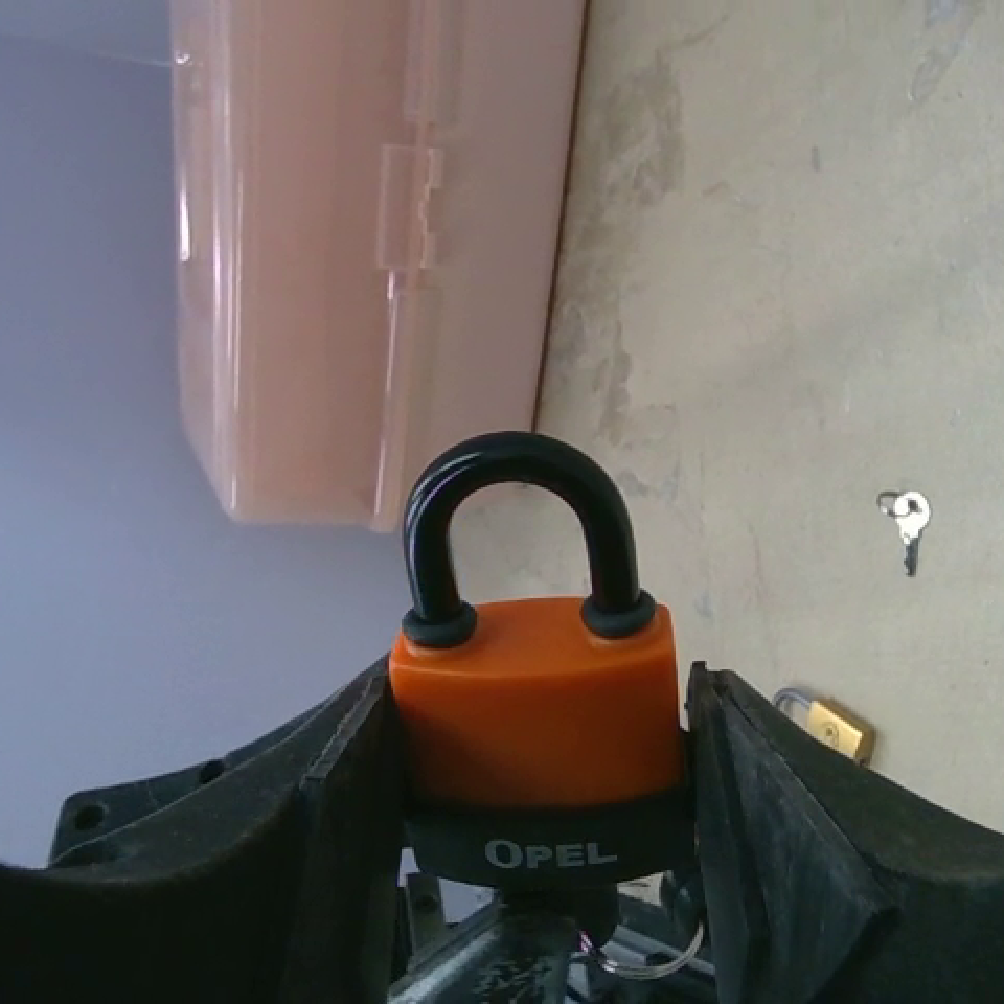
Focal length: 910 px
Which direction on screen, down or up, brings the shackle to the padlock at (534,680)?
down
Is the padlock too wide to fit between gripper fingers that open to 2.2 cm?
Yes
